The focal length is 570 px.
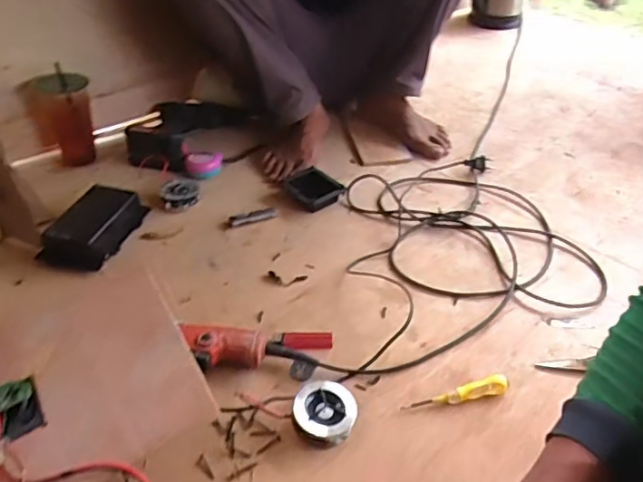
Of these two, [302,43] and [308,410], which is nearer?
[308,410]

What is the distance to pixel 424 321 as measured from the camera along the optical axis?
0.802m

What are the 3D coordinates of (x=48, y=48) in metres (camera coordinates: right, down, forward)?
(-0.496, -0.351, 1.072)

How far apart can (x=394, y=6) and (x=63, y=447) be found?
3.322 feet

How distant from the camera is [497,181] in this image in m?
1.073

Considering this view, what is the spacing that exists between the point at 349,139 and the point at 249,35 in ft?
0.953

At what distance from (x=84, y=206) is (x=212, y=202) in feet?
0.663

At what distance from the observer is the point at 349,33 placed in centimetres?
116.5

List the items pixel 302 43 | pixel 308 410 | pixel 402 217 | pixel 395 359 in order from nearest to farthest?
pixel 308 410 < pixel 395 359 < pixel 402 217 < pixel 302 43

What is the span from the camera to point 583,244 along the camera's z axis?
933mm

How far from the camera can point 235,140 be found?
1.214 meters

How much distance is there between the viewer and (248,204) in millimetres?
1017

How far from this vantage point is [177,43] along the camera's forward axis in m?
1.113

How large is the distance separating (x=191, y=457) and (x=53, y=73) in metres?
0.706

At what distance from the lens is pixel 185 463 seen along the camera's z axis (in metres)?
0.626

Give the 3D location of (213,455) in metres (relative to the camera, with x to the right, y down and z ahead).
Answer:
(-0.118, 0.235, 0.633)

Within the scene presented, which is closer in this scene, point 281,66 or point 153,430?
point 153,430

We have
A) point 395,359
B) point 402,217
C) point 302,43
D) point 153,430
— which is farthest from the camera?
point 302,43

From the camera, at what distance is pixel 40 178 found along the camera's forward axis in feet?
3.520

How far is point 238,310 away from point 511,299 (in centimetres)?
39.6

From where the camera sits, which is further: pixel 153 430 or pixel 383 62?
pixel 383 62

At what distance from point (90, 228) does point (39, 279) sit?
102 mm

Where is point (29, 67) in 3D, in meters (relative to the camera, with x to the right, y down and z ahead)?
(-0.527, -0.315, 1.069)
